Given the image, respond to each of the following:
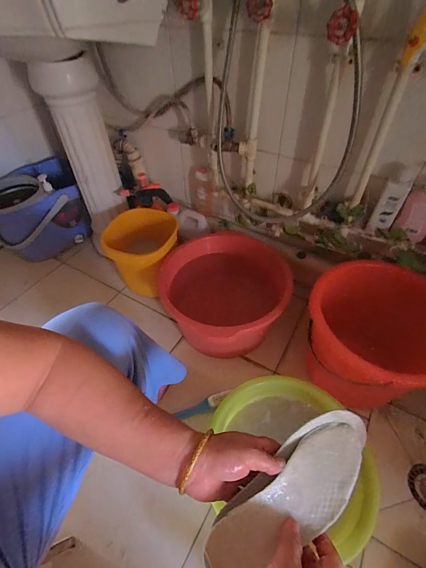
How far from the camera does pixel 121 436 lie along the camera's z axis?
0.967 ft

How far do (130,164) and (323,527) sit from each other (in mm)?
1093

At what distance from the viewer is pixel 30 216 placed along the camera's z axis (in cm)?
105.5

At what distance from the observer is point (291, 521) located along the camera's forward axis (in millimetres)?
299

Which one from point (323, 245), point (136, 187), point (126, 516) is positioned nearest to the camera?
point (126, 516)

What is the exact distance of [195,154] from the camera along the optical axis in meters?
0.884

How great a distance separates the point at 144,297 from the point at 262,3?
0.807m

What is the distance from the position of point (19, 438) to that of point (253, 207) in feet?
2.433

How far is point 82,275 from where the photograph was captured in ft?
3.804

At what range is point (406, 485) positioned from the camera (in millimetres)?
651

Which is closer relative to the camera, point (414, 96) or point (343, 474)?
point (343, 474)

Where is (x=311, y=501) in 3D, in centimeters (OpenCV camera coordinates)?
(10.7, 23.7, 31.5)

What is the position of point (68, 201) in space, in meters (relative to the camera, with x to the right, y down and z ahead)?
(-0.539, -0.308, 1.079)

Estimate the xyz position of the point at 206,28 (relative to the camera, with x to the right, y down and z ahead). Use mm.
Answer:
(-14, -549, 622)

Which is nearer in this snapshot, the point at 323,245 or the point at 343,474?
the point at 343,474

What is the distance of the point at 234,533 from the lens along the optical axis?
11.37 inches

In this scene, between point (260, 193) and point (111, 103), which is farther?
point (111, 103)

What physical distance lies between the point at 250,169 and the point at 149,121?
0.364 meters

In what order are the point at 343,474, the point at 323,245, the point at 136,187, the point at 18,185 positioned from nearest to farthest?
the point at 343,474
the point at 323,245
the point at 136,187
the point at 18,185

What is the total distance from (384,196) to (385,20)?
311 mm

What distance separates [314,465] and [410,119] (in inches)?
25.06

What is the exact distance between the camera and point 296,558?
264mm

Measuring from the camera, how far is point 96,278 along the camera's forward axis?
1.153 metres
